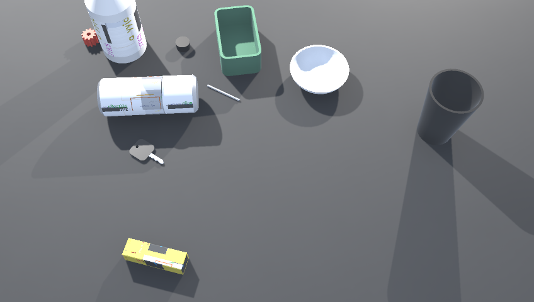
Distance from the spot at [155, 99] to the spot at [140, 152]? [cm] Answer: 8 cm
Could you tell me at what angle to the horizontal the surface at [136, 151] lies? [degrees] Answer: 0°
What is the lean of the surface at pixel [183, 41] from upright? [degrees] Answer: 90°
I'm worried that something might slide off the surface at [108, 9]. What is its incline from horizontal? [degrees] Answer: 56°
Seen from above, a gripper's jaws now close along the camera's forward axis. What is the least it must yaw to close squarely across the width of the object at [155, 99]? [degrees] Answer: 4°
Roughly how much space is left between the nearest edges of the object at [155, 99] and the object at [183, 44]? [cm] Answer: 7 cm
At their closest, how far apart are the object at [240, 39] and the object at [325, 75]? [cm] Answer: 4 cm
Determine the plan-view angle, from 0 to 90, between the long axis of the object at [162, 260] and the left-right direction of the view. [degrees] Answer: 14°
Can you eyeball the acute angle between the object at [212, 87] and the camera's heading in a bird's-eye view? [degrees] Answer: 64°
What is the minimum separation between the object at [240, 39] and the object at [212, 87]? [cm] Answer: 3 cm
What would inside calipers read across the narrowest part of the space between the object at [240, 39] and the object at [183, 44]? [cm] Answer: 4 cm
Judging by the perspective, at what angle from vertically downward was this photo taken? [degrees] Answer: 29°
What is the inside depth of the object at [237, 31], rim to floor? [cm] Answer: 4 cm
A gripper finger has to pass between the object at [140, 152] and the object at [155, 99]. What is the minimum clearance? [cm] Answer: 3 cm
